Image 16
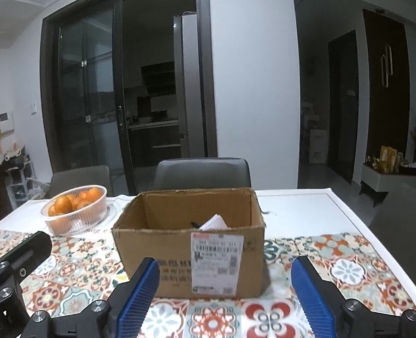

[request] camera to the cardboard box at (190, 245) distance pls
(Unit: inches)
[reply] 12.2
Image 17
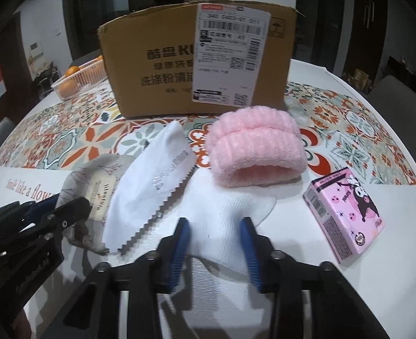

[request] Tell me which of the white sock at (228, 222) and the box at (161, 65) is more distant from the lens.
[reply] box
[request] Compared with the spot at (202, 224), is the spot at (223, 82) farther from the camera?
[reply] yep
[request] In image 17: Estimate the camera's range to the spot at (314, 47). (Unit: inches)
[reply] 85.3
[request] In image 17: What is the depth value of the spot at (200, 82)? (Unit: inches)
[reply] 7.4
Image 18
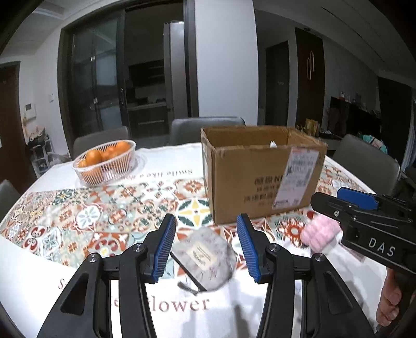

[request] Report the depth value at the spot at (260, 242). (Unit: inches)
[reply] 3.3
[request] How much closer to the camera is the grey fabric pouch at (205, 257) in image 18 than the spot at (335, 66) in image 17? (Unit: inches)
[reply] 58.7
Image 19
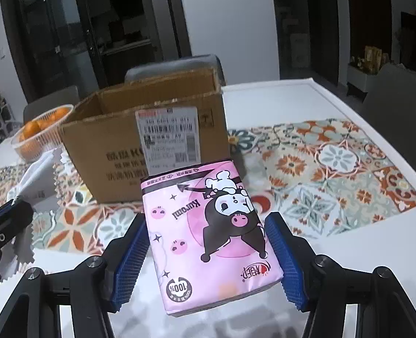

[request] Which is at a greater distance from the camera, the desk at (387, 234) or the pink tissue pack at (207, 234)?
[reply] desk
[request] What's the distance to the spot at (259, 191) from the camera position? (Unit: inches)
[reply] 12.9
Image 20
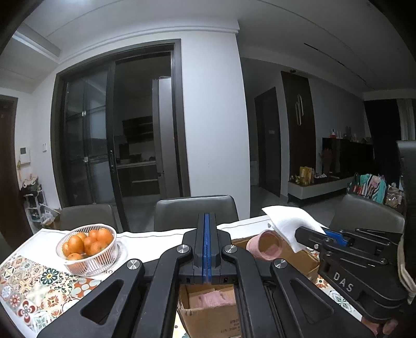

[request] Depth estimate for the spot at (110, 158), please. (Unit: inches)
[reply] 54.0
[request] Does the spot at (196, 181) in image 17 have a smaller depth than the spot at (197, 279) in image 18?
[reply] yep
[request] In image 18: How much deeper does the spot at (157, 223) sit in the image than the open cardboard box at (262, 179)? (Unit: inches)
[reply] 2.0
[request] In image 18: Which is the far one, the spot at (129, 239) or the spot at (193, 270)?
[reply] spot at (129, 239)
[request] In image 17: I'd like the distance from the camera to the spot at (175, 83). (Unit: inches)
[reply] 7.5
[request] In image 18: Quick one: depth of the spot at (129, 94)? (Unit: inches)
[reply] 117.8
